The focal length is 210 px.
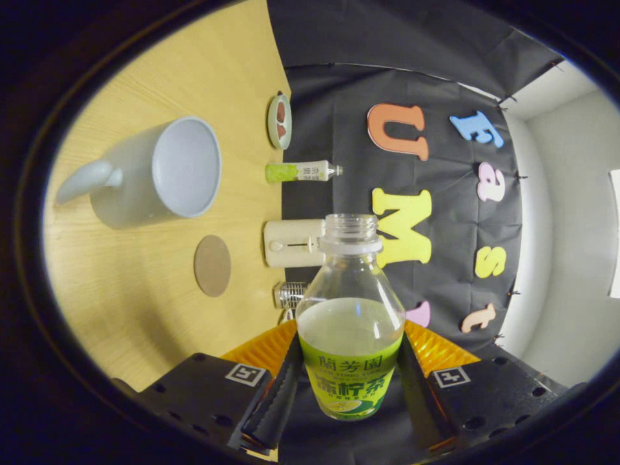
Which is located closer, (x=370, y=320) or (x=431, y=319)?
(x=370, y=320)

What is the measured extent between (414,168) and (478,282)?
0.800 meters

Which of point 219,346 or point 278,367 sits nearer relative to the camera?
point 278,367

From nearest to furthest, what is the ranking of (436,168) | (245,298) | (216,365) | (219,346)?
(216,365)
(219,346)
(245,298)
(436,168)

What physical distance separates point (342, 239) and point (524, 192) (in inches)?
60.60

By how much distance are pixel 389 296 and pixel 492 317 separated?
4.661ft

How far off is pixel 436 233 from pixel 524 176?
36.02 inches

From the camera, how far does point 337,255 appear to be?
0.103m

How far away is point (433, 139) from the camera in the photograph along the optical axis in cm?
76.9

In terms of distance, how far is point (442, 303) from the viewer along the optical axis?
0.838 meters

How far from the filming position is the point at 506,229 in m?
0.797

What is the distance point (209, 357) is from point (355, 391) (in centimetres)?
8.9

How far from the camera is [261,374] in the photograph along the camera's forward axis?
0.222 feet

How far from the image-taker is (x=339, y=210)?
79.6cm

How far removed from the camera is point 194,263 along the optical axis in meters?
0.283

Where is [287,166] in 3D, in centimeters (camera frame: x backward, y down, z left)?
(-53.4, -20.2, 6.6)

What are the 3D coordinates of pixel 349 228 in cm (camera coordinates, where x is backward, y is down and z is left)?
(-10.0, -0.2, -1.9)

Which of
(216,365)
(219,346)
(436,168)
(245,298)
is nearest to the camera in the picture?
(216,365)

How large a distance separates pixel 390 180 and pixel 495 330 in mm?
1391

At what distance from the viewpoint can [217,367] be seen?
0.223ft

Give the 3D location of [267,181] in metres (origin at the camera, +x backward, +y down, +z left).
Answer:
(-0.575, -0.164, 0.126)

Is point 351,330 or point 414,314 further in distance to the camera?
point 414,314

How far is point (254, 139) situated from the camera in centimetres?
47.4
